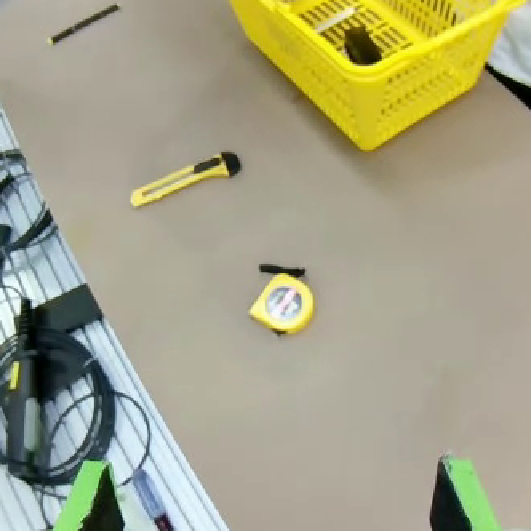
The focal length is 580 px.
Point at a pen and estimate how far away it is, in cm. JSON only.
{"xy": [66, 34], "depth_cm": 86.3}
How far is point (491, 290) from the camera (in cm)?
61.2
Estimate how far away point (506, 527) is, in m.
0.524
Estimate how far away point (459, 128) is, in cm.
69.1
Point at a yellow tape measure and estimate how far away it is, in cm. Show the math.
Location: (282, 307)
Opposite edges: (261, 293), (313, 307)
Apparent span = sqrt((313 - 261)^2 + (307 - 293)^2) = 54 px
Physical span: about 5.9 cm
Distance = focal length * physical span / apparent span = 580 * 5.9 / 54 = 63.4 cm
